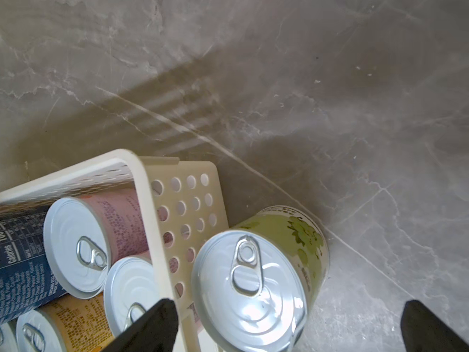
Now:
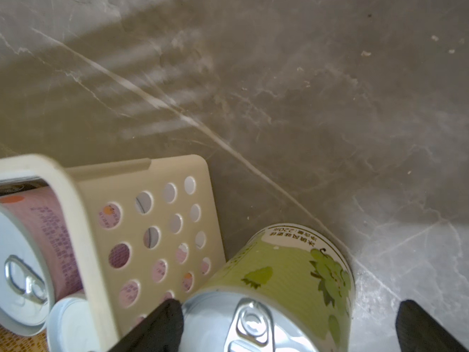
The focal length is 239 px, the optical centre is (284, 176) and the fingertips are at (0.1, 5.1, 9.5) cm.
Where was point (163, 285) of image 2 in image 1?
[188, 242]
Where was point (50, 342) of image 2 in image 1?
[105, 298]
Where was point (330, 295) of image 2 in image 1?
[300, 239]
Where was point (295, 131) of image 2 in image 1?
[276, 138]
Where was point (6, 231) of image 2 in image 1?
[81, 218]
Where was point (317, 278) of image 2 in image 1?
[292, 229]
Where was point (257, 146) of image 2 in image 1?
[251, 151]
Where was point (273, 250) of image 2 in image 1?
[262, 216]
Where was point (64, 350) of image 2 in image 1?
[115, 305]
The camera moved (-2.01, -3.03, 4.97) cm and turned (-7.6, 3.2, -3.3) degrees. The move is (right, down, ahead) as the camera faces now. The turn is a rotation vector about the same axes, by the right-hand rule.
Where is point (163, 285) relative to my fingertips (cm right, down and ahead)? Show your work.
In image 1: (188, 242)
Lens distortion: small
With the camera's turn undone = (188, 242) rotated by (7.6, -3.2, 3.3) degrees = (172, 204)
Parallax in y = 204 - 285 = -81 px
Pixels from centre = 204 - 176 = 28 px
Depth = (focal length * move down - pixels from centre * move ahead) / parallax = (239 * (-3.03) - 28 * 4.97) / (-81) = (-724.17 - 139.16) / (-81) = -863.33 / (-81) = 10.7 cm
Right of the camera ~ -5.4 cm
Down from the camera ~ 4.6 cm
From the fingertips = (right, down, depth) - fingertips = (-5.4, 4.6, 10.7) - (0.1, 5.1, 9.5) = (-5.5, -0.5, 1.2) cm
If I closed now, would that point be between the fingertips? no
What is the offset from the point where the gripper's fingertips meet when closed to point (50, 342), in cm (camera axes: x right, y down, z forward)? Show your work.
In image 1: (105, 298)
Lens distortion: small
With the camera's turn undone = (105, 298) rotated by (7.6, -3.2, 3.3) degrees = (88, 254)
Parallax in y = 254 - 342 = -88 px
Pixels from centre = 254 - 176 = 78 px
Depth = (focal length * move down - pixels from centre * move ahead) / parallax = (239 * (-3.03) - 78 * 4.97) / (-88) = (-724.17 - 387.66) / (-88) = -1111.83 / (-88) = 12.6 cm
Right of the camera ~ -12.4 cm
Down from the camera ~ 8.2 cm
From the fingertips = (right, down, depth) - fingertips = (-12.4, 8.2, 12.6) - (0.1, 5.1, 9.5) = (-12.5, 3.1, 3.1) cm
If I closed now, would that point be between the fingertips? no
